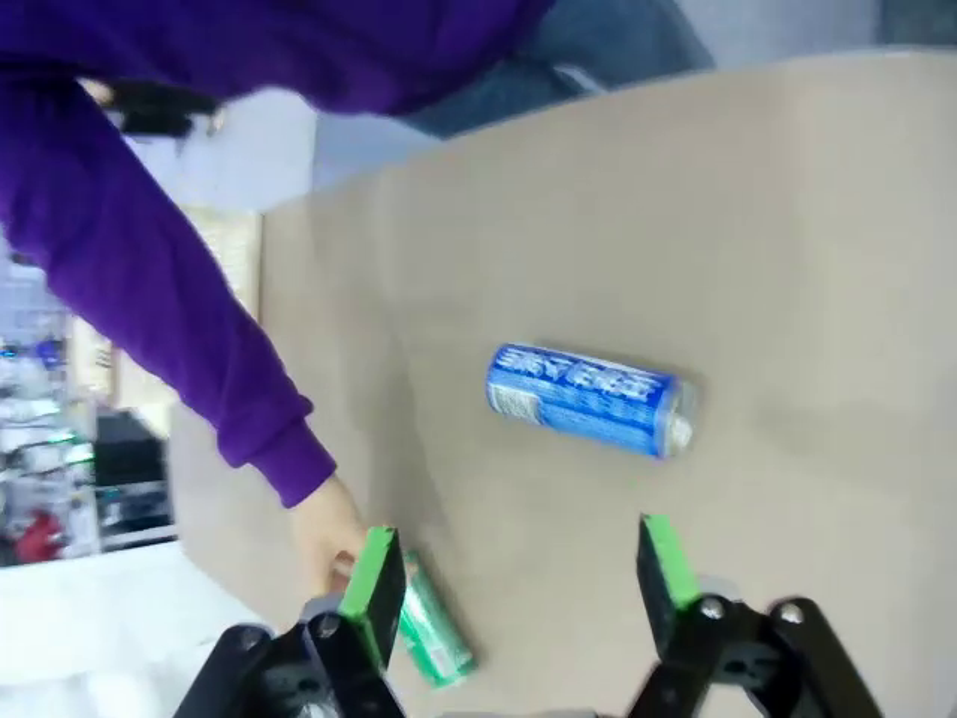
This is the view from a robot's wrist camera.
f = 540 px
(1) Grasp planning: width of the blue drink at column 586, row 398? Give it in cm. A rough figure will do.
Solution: about 5 cm
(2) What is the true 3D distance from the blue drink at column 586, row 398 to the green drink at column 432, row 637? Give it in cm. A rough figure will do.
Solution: about 25 cm
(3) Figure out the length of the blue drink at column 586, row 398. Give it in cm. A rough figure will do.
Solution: about 14 cm
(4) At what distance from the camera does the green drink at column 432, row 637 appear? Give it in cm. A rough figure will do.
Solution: about 42 cm
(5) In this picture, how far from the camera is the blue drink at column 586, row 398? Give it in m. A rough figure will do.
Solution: about 0.31 m
